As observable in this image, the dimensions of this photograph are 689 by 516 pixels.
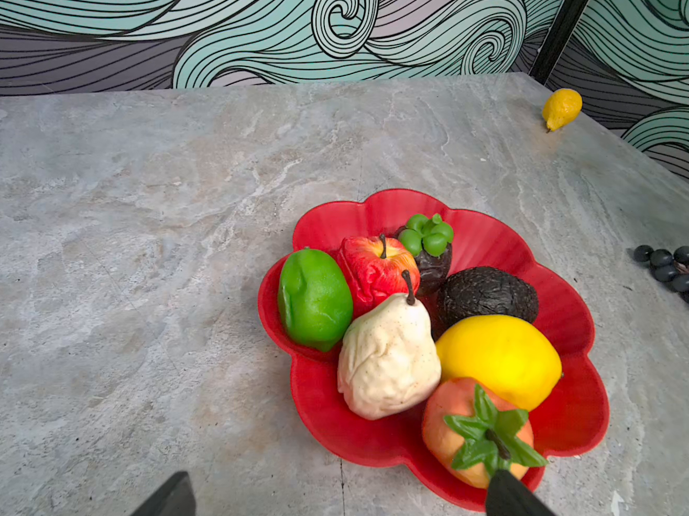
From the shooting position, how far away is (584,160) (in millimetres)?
567

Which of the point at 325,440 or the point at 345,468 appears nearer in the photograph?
the point at 325,440

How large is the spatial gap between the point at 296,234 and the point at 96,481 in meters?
0.201

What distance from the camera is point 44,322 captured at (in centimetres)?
26.5

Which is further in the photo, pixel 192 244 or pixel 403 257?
pixel 192 244

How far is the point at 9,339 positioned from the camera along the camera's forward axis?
0.252 metres

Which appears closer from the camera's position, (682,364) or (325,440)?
(325,440)

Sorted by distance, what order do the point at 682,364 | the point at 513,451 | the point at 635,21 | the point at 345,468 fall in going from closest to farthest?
1. the point at 513,451
2. the point at 345,468
3. the point at 682,364
4. the point at 635,21

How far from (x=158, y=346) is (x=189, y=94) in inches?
15.43

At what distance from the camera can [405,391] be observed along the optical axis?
8.20 inches

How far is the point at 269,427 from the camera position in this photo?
0.781 feet

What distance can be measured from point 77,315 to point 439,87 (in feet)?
2.117

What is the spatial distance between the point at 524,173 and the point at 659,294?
0.706ft

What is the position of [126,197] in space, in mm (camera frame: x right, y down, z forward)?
(-227, -58, 367)

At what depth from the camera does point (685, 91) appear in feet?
2.010

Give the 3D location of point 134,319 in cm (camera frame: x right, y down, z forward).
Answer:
(-16.8, 4.7, 27.8)

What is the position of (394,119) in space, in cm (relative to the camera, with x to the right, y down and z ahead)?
(7.6, -19.9, 56.3)

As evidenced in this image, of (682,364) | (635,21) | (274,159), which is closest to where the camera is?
(682,364)

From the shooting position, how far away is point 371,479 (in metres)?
0.225

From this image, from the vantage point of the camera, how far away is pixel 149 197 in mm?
372

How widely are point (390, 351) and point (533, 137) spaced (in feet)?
1.748

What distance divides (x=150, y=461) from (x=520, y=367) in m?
0.244

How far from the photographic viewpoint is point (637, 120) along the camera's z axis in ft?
2.224
